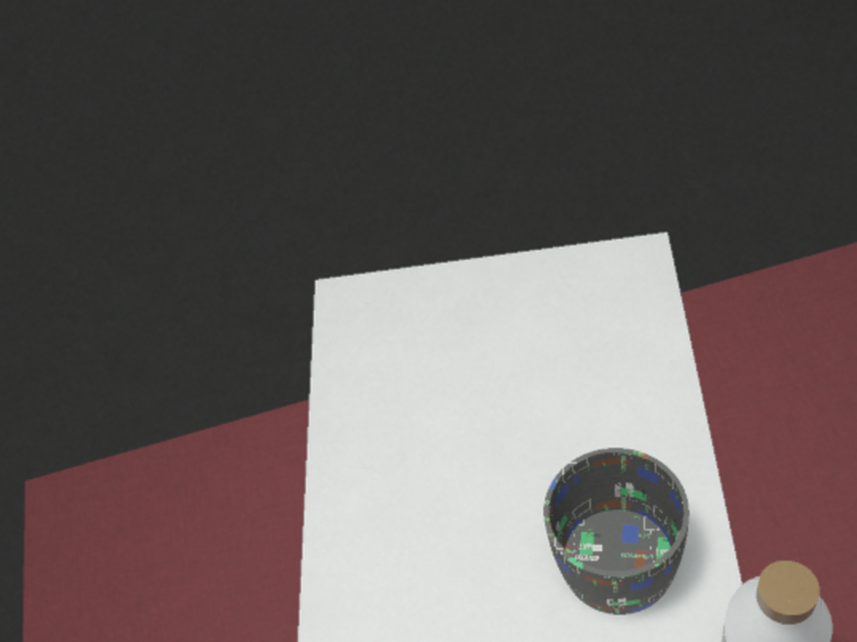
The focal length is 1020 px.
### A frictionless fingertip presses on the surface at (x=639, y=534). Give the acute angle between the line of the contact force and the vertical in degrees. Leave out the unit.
0

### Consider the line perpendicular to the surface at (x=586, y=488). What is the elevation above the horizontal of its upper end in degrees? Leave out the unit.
4

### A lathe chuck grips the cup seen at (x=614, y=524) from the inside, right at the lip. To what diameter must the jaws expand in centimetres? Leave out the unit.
8

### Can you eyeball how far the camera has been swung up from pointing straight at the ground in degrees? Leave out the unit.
39

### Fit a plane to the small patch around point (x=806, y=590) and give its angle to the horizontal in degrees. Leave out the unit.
0

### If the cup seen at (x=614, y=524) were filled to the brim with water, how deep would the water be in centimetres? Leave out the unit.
7

